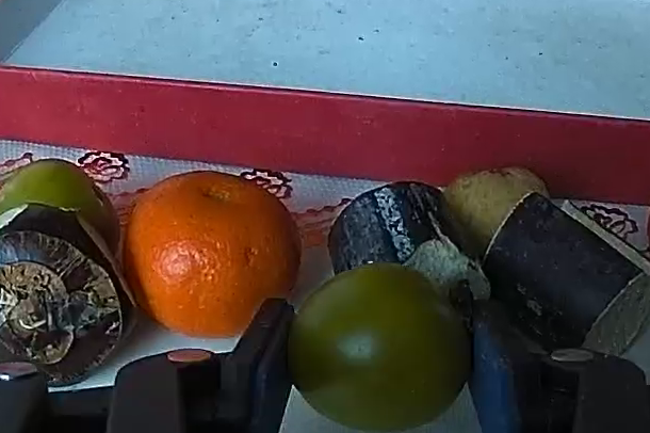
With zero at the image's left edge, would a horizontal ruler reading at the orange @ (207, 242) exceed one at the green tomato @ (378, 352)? No.
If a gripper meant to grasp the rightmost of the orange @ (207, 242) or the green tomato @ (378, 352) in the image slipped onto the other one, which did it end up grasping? The orange.
